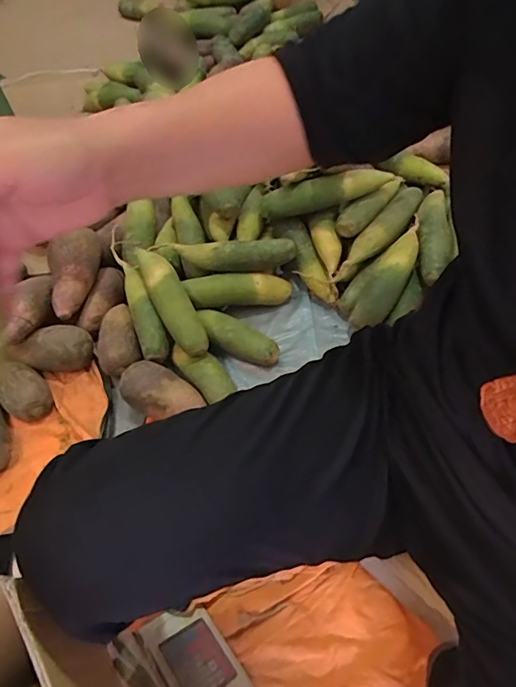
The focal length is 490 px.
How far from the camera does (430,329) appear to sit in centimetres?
36.6

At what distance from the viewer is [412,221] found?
91.3 centimetres

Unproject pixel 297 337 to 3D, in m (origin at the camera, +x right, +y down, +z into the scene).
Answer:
(0.071, -0.011, 0.874)

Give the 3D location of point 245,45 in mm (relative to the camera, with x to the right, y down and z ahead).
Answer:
(-34, -831, 1355)

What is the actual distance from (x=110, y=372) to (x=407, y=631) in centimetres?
58.5

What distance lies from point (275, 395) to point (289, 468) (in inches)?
2.45

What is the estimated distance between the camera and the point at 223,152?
332 millimetres

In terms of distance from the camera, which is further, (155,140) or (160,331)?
(160,331)

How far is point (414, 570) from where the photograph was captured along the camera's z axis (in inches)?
18.89

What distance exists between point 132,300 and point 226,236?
0.714 ft

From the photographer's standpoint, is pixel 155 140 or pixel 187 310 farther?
pixel 187 310

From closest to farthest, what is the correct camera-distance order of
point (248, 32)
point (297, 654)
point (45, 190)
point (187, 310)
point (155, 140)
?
point (45, 190) < point (155, 140) < point (297, 654) < point (187, 310) < point (248, 32)

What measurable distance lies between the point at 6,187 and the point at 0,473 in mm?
674

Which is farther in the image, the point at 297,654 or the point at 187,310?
the point at 187,310

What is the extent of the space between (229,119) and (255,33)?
1.29 meters

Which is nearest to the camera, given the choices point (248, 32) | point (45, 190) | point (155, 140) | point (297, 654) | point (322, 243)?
point (45, 190)

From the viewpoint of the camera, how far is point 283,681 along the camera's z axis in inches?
23.25

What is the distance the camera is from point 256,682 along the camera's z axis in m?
0.60

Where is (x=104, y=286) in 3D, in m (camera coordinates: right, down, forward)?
(-0.282, -0.104, 0.891)

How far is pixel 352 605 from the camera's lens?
2.090ft

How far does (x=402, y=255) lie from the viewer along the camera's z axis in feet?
2.67

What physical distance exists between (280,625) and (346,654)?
0.290 ft

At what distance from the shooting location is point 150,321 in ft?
2.68
